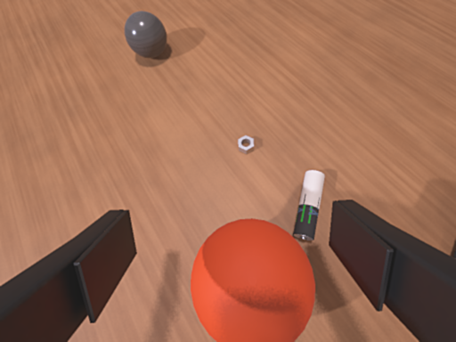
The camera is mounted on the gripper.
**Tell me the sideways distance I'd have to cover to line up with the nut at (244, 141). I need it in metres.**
0.014 right

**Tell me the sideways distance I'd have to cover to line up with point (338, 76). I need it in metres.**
0.110 right

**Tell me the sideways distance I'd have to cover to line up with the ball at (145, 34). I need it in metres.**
0.081 left

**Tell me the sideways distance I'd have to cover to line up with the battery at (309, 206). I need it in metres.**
0.056 right

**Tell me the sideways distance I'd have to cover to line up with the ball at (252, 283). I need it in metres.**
0.009 right

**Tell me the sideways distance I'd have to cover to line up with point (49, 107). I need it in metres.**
0.187 left

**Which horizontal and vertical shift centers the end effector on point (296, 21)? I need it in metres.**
0.079 right and 0.146 up

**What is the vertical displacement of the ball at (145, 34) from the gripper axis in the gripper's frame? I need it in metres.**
0.119 up

